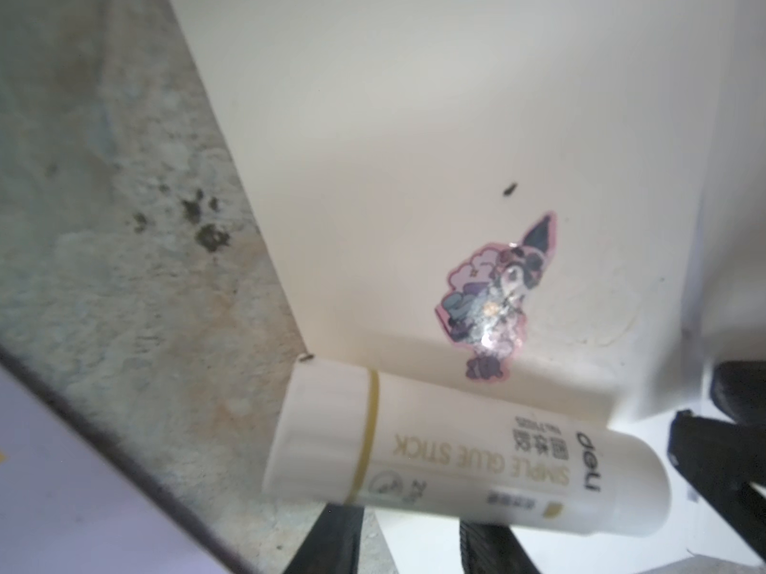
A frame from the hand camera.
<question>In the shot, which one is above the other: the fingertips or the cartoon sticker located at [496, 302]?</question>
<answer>the cartoon sticker located at [496, 302]</answer>
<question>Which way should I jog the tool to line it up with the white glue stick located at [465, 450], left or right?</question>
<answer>right</answer>
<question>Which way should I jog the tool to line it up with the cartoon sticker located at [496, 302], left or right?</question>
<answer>right</answer>
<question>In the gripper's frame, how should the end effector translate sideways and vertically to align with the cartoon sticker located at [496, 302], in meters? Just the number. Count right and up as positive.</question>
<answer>[0.022, 0.053]</answer>
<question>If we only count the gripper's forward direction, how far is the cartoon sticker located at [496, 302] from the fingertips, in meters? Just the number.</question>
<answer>0.009</answer>
